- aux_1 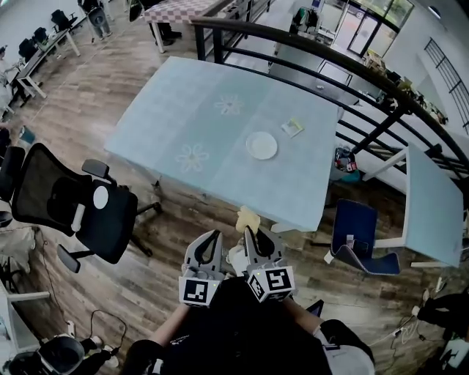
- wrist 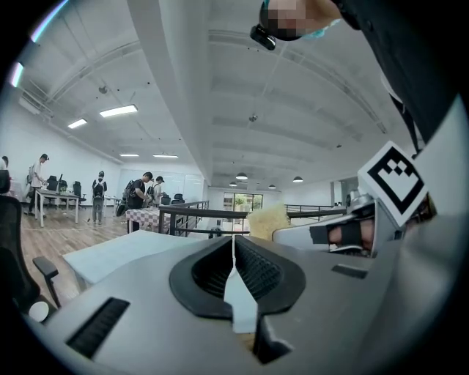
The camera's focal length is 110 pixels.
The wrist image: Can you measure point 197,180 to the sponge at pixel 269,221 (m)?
5.65

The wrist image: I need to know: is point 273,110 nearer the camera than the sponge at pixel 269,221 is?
no

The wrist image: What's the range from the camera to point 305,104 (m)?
2.34

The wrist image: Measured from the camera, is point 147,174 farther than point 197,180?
no

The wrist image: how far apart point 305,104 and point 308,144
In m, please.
2.34

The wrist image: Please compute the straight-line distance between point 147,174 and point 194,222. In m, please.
2.01

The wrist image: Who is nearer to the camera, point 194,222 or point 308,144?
point 194,222

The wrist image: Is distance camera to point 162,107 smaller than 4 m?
yes

